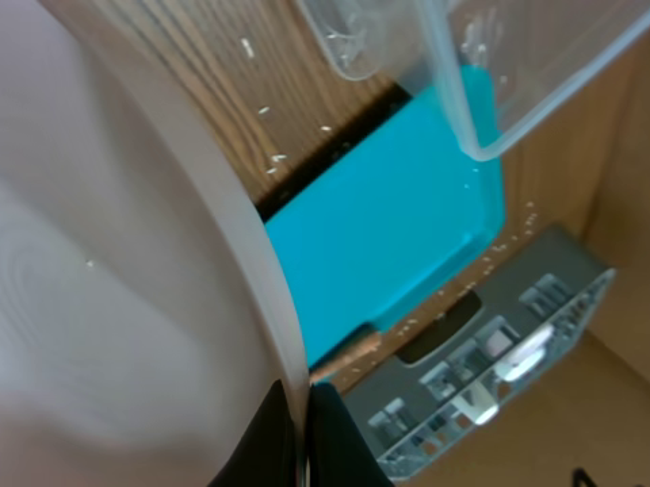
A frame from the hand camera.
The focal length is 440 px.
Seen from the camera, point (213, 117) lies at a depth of 232 mm.
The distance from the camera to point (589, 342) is 1128 mm.
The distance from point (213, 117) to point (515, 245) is 545 mm.
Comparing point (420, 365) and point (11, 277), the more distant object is point (420, 365).
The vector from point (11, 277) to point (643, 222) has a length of 763 mm.
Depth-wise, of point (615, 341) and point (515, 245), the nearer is point (515, 245).
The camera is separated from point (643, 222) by 653 mm.
